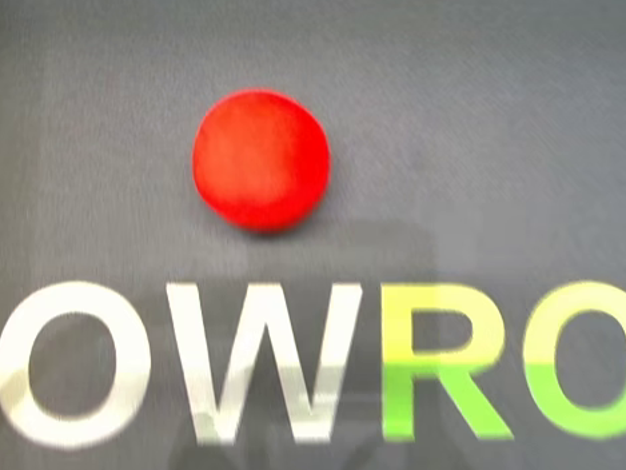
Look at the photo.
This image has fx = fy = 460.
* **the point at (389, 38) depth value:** 15.9 cm
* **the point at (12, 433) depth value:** 14.0 cm
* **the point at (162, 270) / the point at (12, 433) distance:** 6.4 cm
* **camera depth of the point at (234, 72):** 15.8 cm
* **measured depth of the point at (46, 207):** 15.1 cm
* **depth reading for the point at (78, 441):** 13.9 cm
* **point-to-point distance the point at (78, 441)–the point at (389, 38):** 15.9 cm
